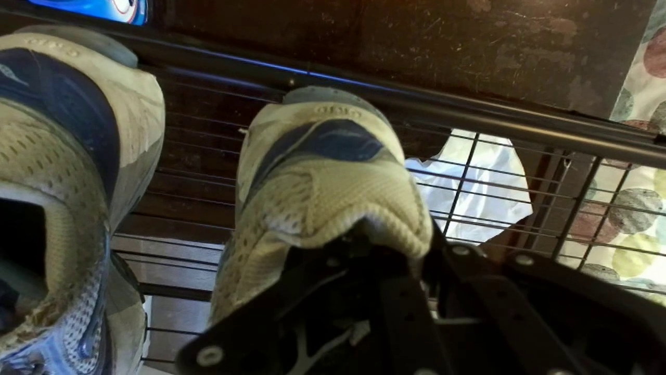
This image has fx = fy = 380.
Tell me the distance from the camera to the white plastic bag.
612 mm

